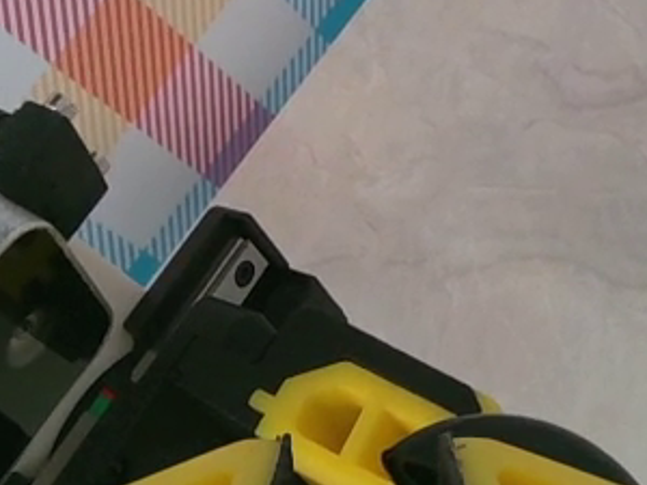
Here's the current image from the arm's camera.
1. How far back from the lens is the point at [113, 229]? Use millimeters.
about 766 millimeters
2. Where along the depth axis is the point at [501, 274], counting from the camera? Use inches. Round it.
about 19 inches
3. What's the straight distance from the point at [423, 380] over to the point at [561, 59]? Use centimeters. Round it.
about 44 centimeters
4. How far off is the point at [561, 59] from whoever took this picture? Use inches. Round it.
about 22 inches
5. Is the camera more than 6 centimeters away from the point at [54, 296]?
yes
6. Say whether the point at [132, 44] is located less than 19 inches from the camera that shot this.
no
